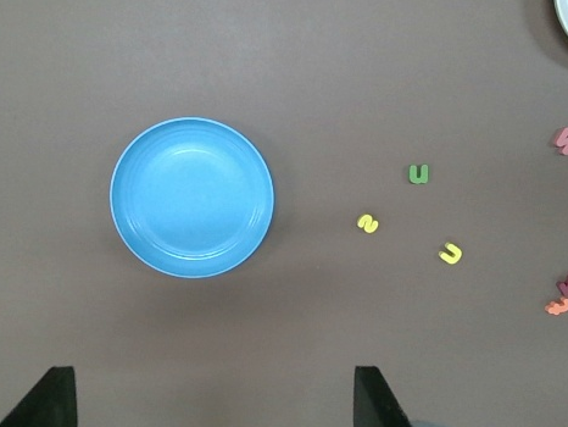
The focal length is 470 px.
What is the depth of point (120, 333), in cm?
62.8
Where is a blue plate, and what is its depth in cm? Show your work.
Pixel: (191, 195)
Endpoints: (134, 139), (249, 254)
Span in pixels = sqrt((249 - 134)**2 + (254 - 139)**2) = 163 px
Actual span ~ 19.7 cm
Distance from the camera = focal length * actual span / span in pixels = 470 * 19.7 / 163 = 56.8 cm
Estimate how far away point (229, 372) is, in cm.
64.2
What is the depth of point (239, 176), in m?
0.588
